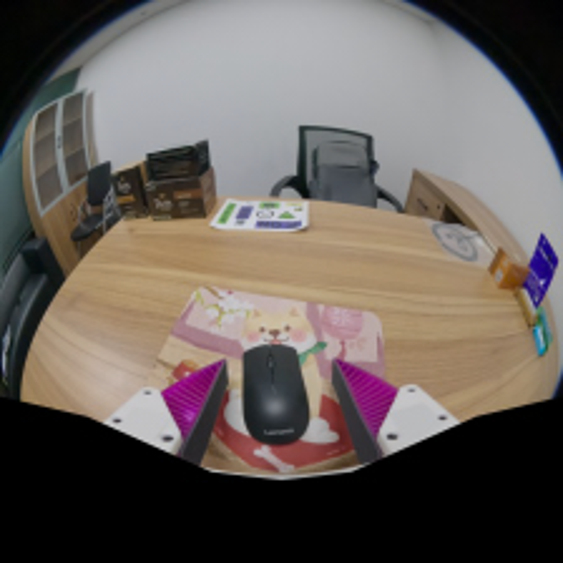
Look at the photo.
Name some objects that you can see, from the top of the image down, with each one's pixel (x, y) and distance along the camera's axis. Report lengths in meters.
1. black mesh office chair: [335, 164], 0.944 m
2. brown cardboard box: [129, 192], 0.416 m
3. brown cardboard box: [194, 197], 0.421 m
4. wooden drawer cabinet: [420, 199], 0.981 m
5. white printed paper sheet: [235, 214], 0.468 m
6. pink cartoon mouse pad: [217, 322], 0.264 m
7. black computer mouse: [272, 388], 0.176 m

